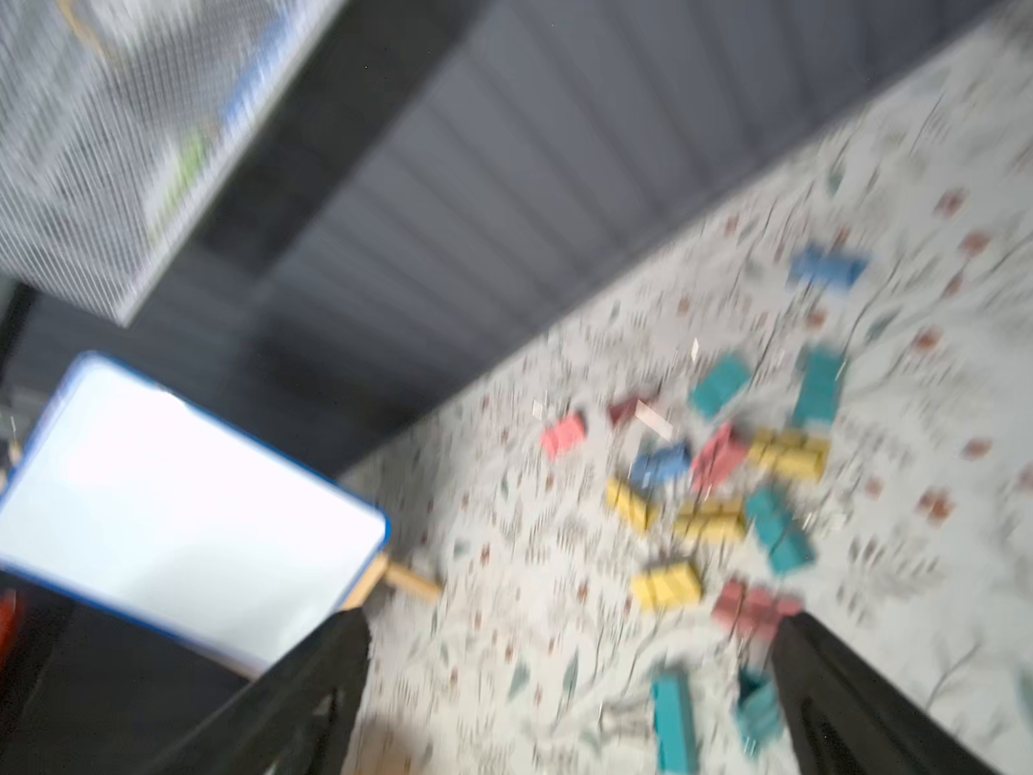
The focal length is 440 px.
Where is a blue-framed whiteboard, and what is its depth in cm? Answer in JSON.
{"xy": [150, 512], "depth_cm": 41.1}
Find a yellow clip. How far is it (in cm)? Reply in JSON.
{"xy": [784, 452], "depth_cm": 33.0}
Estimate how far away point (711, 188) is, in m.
0.489
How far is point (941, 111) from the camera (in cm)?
37.4
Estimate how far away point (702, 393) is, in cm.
38.2
